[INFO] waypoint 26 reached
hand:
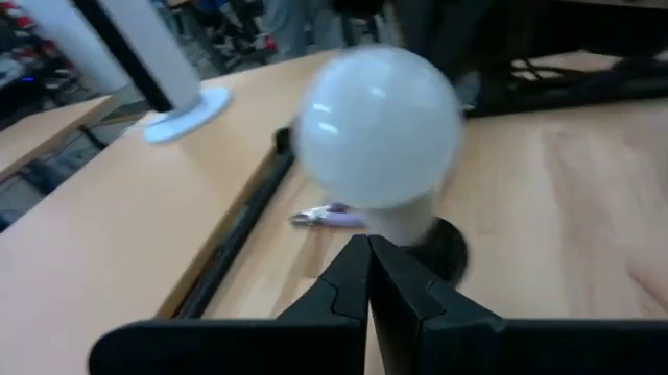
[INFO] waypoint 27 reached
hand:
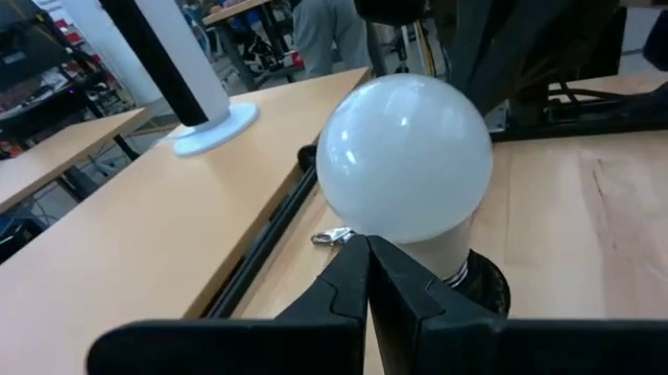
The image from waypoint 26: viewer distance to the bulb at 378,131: 10.8 centimeters
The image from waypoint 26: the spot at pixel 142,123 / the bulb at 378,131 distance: 132.7 centimeters
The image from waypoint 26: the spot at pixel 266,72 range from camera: 114.9 centimeters
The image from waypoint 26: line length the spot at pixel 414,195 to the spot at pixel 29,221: 114.9 centimeters
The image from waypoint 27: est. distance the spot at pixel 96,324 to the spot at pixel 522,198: 68.0 centimeters
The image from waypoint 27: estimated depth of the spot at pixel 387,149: 10.7 centimeters
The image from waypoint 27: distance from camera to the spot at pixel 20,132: 207.0 centimeters
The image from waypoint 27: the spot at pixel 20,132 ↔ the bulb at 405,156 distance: 281.2 centimeters
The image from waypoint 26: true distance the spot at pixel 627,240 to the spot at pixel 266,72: 107.2 centimeters
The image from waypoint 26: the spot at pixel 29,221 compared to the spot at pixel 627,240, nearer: the spot at pixel 627,240
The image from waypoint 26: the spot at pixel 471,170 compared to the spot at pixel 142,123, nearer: the spot at pixel 471,170
